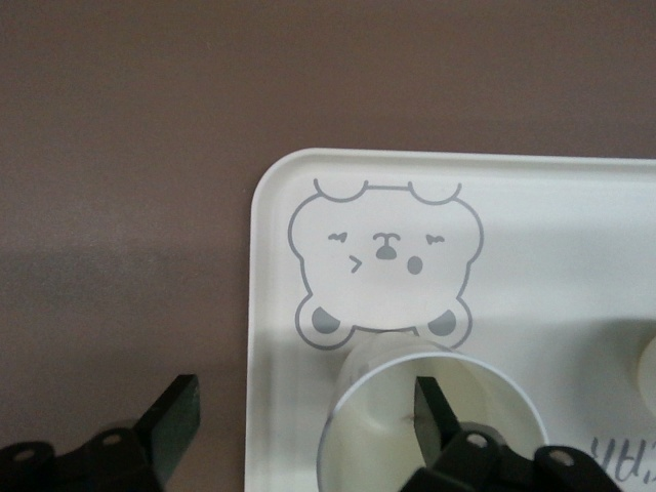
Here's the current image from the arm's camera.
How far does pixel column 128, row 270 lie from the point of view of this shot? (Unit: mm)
213 mm
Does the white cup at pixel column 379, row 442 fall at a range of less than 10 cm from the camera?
No
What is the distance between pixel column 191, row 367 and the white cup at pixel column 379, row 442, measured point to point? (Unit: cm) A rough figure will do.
11 cm
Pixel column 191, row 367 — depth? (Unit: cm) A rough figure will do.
21 cm
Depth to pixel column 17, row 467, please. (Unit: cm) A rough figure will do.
9 cm
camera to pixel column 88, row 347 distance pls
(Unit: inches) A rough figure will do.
8 in
